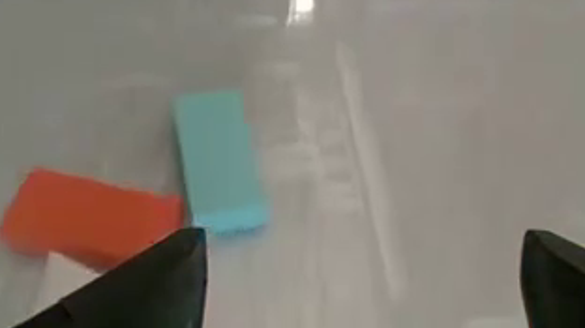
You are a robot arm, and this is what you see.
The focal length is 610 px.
Does moving the red block at pixel <92, 220> leftward, as the camera sees it, eat into the gap between it and the teal block at pixel <225, 197>? Answer: no
If the teal block at pixel <225, 197> rolls and bumps the red block at pixel <92, 220>, does the red block at pixel <92, 220> get pushed left or right as the camera sees it? Answer: left
